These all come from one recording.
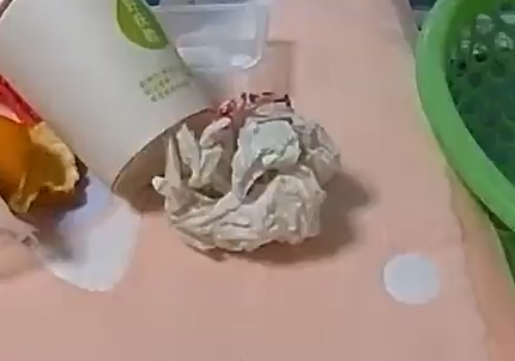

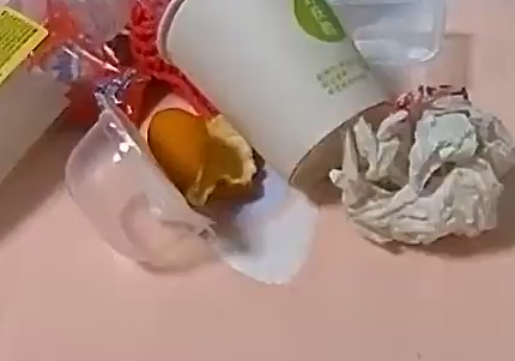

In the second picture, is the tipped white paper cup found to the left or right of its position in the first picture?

Right

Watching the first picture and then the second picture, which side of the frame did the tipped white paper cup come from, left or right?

Left

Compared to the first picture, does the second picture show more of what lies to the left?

Yes

